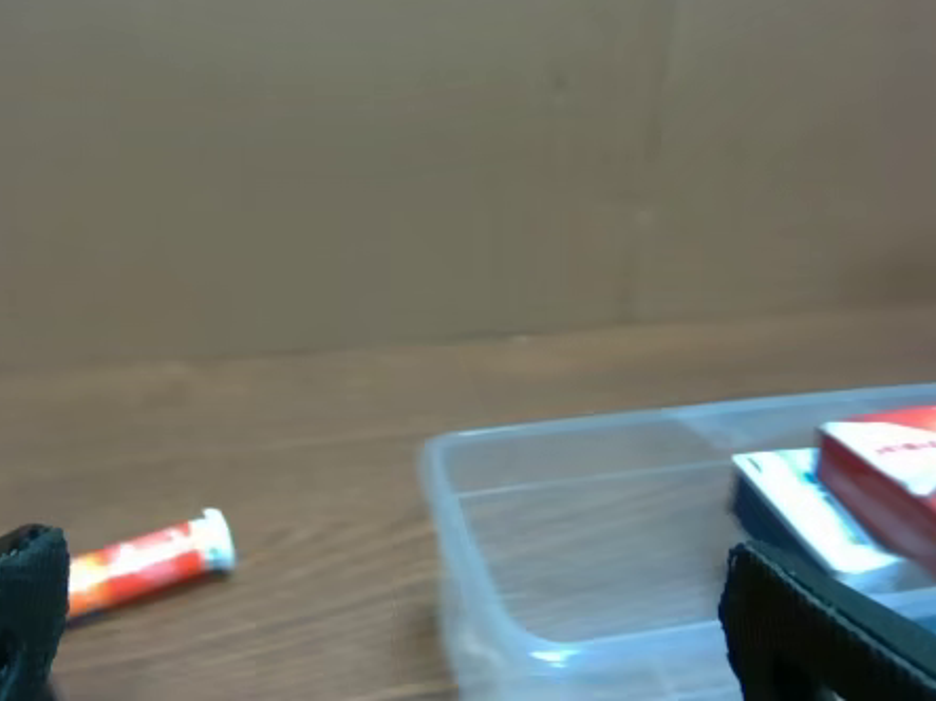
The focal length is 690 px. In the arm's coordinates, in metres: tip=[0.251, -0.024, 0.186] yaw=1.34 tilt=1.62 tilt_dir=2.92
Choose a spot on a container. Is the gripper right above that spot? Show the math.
Container: pixel (590, 533)
Spot straight below the gripper: below the image
Gap right in the image ≈ 0.112 m
Gap up in the image ≈ 0.219 m
Image right, in the arm's axes = (cos(yaw), sin(yaw)) = (cos(1.34), sin(1.34)) = (0.229, 0.973)
Image up, in the arm's axes = (-sin(yaw), cos(yaw)) = (-0.973, 0.229)
Move = gap right · image right + gap up · image up = 0.112 · (0.229, 0.973) + 0.219 · (-0.973, 0.229) = (-0.187, 0.159) m
Goal = tip + move = (0.251, -0.024) + (-0.187, 0.159) = (0.064, 0.135) m
Length of the move = √((-0.187)² + 0.159²) = 0.245 m
Lined up (within 0.02 m)? 0.245 ≥ 0.02, so no
